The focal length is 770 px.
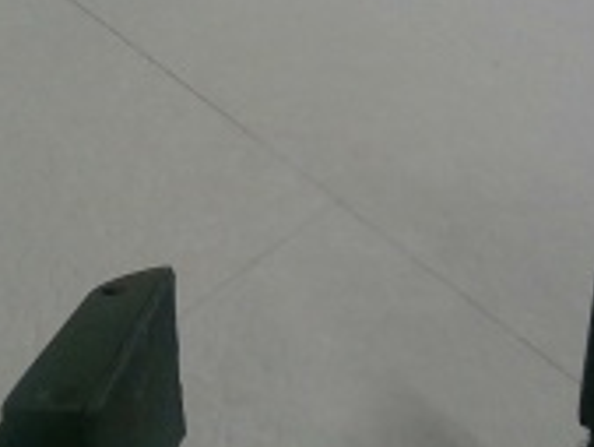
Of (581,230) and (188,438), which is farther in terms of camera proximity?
(581,230)

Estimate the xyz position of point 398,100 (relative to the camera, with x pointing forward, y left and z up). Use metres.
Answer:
(0.189, -0.025, 0.030)

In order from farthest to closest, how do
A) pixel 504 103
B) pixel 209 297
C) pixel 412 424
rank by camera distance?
pixel 504 103 → pixel 209 297 → pixel 412 424

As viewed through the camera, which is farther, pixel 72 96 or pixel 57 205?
pixel 72 96

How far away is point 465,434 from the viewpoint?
0.430ft

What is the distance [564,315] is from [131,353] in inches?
3.80

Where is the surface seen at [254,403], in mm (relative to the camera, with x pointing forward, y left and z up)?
(138, 8, -33)

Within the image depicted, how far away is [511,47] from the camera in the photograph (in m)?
0.20

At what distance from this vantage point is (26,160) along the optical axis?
183 mm

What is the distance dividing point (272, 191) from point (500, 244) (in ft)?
0.17

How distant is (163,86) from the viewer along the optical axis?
0.20 m

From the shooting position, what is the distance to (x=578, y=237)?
0.16 meters

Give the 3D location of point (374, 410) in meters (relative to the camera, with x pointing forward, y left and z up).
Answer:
(0.135, -0.014, -0.034)

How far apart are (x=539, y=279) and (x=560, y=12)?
9.1cm

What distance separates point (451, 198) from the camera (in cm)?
16.7

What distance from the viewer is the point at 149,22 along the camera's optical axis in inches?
8.47

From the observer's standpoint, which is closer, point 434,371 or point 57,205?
point 434,371

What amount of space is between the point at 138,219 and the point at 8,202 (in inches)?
1.23

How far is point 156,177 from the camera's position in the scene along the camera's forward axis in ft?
0.58

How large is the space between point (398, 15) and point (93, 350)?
0.16 m

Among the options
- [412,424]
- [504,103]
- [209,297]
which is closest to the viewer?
[412,424]

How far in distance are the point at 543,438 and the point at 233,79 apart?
0.381ft

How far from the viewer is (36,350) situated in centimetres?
14.7
